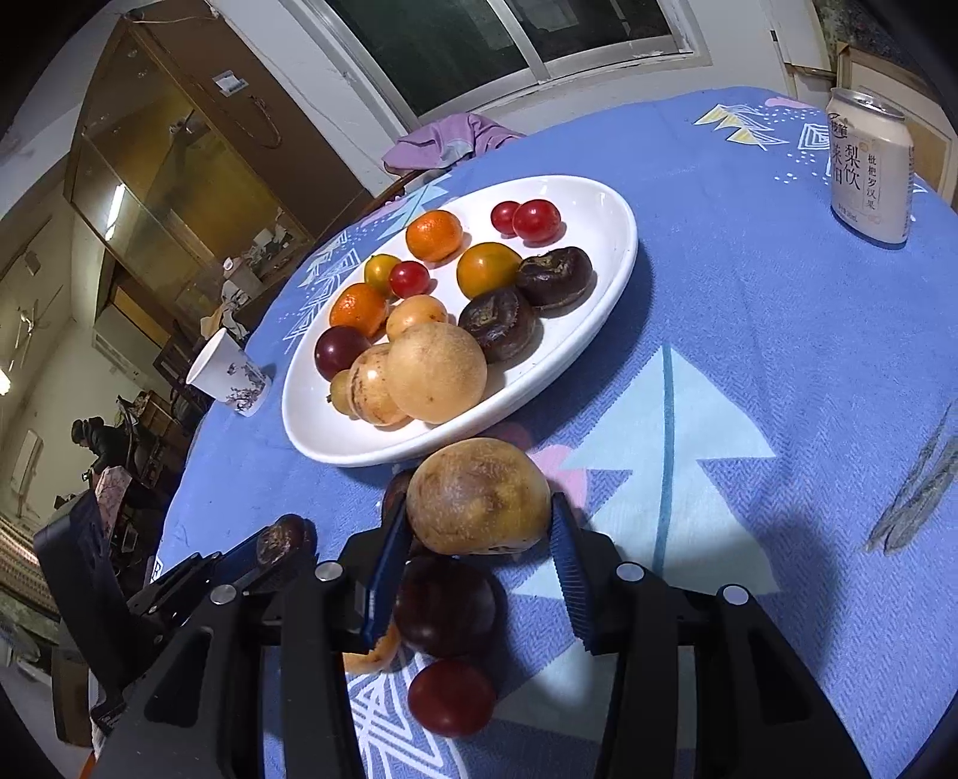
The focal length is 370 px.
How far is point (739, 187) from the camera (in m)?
0.18
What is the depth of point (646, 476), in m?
0.13
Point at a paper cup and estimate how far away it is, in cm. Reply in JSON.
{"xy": [231, 375], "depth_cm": 31.5}
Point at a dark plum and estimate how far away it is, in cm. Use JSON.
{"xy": [446, 606], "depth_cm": 11.0}
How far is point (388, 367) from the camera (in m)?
0.16
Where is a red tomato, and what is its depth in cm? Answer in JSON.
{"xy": [452, 699], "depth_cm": 9.2}
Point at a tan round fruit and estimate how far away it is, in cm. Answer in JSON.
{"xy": [479, 495], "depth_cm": 9.9}
